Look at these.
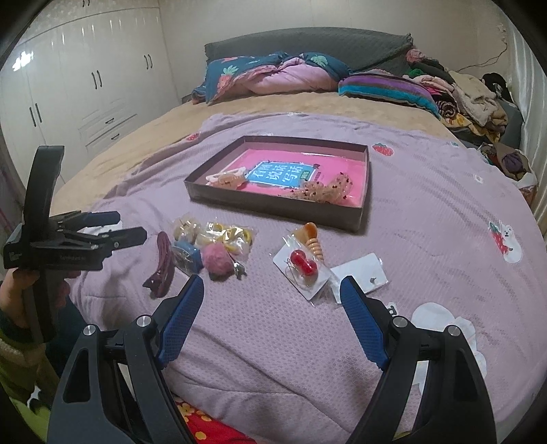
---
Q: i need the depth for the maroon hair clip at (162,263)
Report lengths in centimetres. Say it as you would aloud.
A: Twenty-six centimetres.
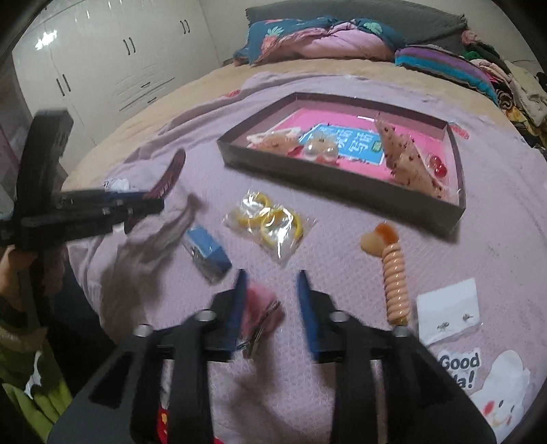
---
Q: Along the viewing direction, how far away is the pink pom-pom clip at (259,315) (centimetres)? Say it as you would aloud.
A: Thirteen centimetres.
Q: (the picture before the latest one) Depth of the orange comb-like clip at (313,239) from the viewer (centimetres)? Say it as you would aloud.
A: Twenty-five centimetres.
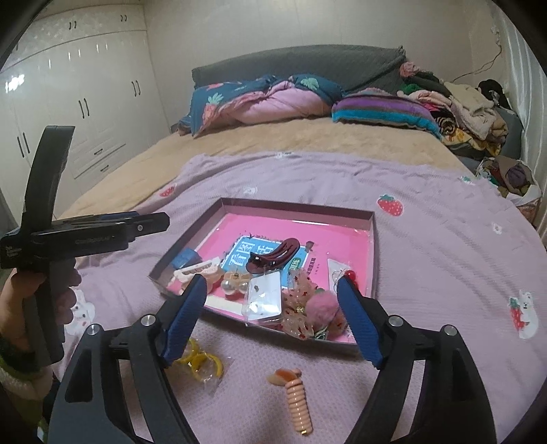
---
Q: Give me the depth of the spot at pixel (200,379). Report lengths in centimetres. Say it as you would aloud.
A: Eighteen centimetres.
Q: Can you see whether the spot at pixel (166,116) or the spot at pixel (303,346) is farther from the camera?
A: The spot at pixel (166,116).
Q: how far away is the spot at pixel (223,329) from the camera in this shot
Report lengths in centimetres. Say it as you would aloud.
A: Twenty-four centimetres.
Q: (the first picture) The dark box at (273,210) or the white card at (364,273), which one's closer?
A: The white card.
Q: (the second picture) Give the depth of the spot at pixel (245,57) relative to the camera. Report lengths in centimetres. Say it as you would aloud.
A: One hundred fourteen centimetres.
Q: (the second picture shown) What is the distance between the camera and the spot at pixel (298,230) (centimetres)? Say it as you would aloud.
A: Nineteen centimetres.
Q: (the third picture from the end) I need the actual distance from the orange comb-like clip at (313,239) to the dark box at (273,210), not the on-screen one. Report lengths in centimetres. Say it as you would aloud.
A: Eight centimetres.
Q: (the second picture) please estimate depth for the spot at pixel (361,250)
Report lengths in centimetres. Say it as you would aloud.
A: Seventeen centimetres.
